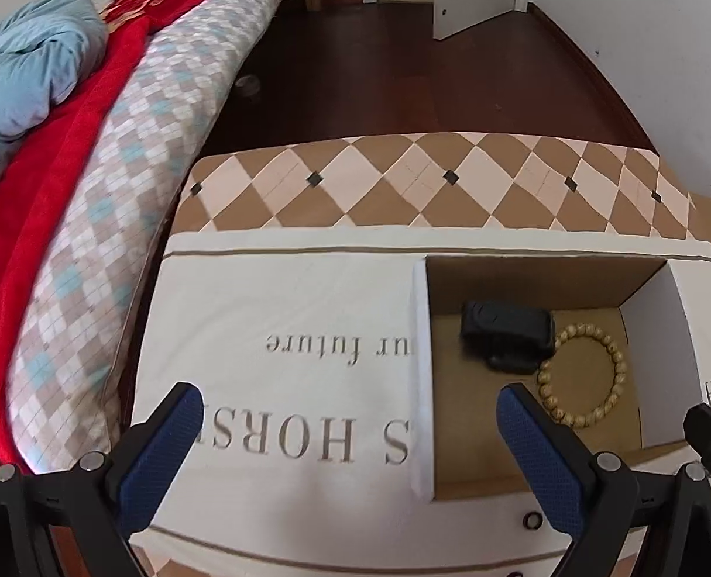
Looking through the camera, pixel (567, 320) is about two hundred thirty millimetres away.
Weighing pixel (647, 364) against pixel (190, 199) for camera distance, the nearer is pixel (647, 364).
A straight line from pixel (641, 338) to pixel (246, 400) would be two hundred eighty-eight millimetres long.
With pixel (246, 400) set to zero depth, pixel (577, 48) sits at eight hundred seventy-four millimetres.
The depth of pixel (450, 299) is two hundred twenty millimetres.
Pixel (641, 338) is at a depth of two hundred one millimetres.
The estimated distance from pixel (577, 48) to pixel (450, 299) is one thousand six hundred seventy-seven millimetres.
